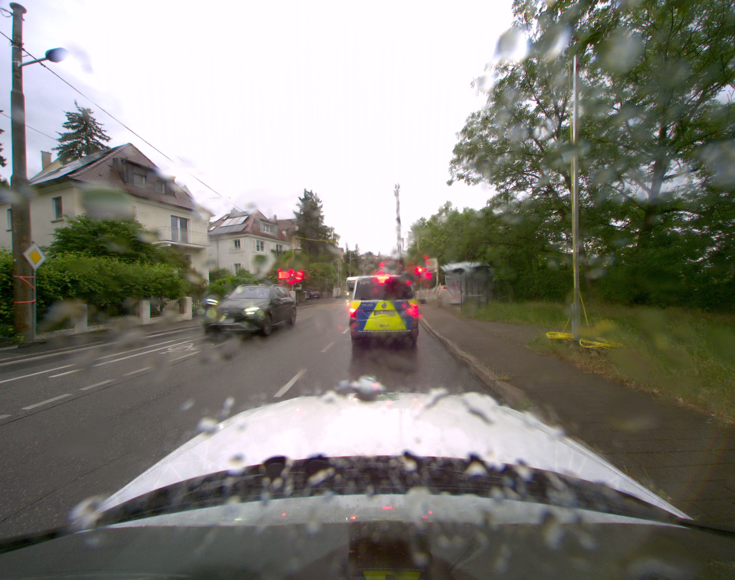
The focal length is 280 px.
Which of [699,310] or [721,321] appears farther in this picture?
[699,310]

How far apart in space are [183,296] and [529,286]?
767 inches

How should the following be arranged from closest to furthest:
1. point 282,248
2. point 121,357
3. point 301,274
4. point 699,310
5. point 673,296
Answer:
point 121,357 < point 699,310 < point 673,296 < point 301,274 < point 282,248

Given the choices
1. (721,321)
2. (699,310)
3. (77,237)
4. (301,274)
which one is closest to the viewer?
(721,321)

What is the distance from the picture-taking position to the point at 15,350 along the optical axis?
22.7 feet

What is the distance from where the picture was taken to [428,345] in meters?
7.40

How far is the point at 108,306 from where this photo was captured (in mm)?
10055

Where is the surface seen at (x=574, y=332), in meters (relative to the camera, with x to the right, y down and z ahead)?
(3.86, 0.83, 5.25)

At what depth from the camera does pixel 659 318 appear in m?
9.32

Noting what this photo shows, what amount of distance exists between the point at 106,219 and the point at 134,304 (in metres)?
6.48

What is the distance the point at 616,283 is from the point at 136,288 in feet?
69.1

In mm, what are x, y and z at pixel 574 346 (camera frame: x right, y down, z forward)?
(3512, 999, 4776)

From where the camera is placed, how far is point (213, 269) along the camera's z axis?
32643mm

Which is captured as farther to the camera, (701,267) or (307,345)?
(701,267)

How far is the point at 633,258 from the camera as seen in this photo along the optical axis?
1071 centimetres

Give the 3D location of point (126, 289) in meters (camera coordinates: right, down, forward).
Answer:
(-10.00, 0.05, 11.20)

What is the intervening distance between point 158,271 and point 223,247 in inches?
1002

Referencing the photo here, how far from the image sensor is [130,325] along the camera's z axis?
11.1 m

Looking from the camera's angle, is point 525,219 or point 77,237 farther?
point 77,237

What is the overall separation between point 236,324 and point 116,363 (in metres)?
3.38

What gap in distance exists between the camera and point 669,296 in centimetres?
1117

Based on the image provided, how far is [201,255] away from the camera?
78.3ft

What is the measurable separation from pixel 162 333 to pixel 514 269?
19.5 metres
